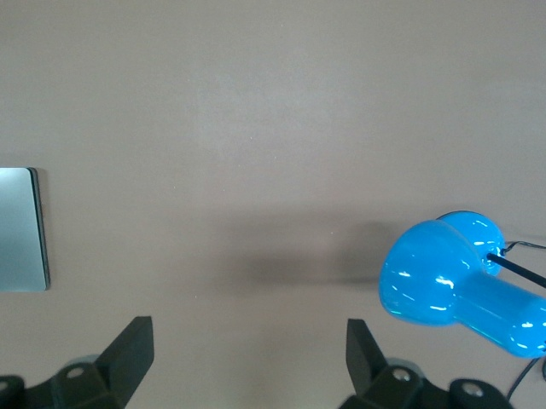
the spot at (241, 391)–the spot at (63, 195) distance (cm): 46.0
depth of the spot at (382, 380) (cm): 10.3
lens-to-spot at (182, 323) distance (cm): 57.3
